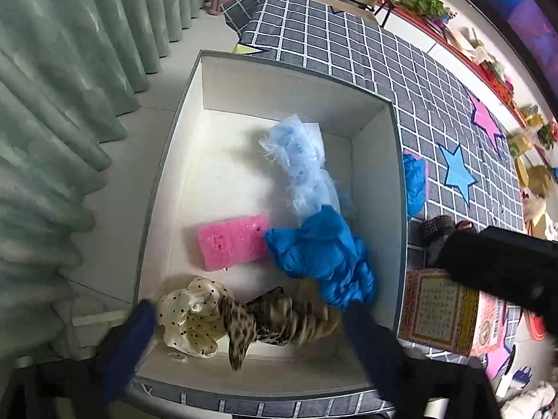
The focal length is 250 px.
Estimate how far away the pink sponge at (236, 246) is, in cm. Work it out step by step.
Physical span ≈ 4.5 cm
Endpoints: (230, 218), (240, 263)
Span in pixels = sqrt((240 - 230)^2 + (263 - 218)^2) = 46 px
Depth = focal length * physical span / span in pixels = 250 * 4.5 / 46 = 24.5 cm
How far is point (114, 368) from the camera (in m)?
0.064
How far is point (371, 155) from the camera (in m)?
0.241
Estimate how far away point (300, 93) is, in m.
0.225
